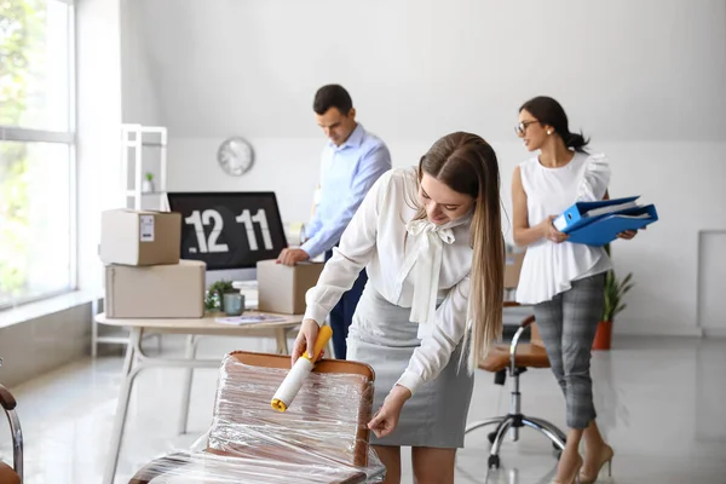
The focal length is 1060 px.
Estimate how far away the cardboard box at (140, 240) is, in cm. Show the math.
Edge pixels: (100, 237), (180, 237)
Actual span ≈ 28.8 cm
Span in pixels = 180 − 100 = 80 px
Depth = focal length × actual span / span in pixels = 1060 × 28.8 / 80 = 381.6 cm
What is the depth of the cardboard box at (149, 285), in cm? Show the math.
Edge pixels: (105, 288), (205, 288)
Actual span ≈ 36.0 cm
Span in pixels = 205 − 105 = 100 px
Depth = focal length × actual span / span in pixels = 1060 × 36.0 / 100 = 381.6 cm
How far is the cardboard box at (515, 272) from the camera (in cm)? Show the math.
Edge pixels: (518, 252), (509, 289)
Actual span ≈ 25.6 cm
Span in pixels = √((518 − 509)² + (289 − 252)²) = 38 px
Depth = focal length × actual span / span in pixels = 1060 × 25.6 / 38 = 714.1 cm
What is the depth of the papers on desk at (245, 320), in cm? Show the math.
Edge pixels: (215, 321), (283, 316)
Actual span ≈ 24.5 cm
Span in pixels = √((283 − 215)² + (321 − 316)²) = 68 px
Depth = focal length × actual span / span in pixels = 1060 × 24.5 / 68 = 381.9 cm
